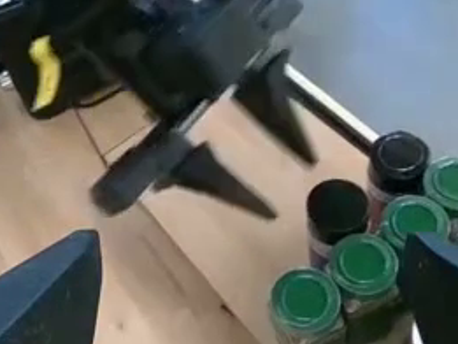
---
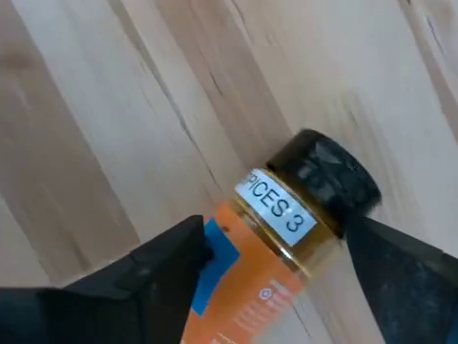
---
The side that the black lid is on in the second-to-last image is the right.
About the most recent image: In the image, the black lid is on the right.
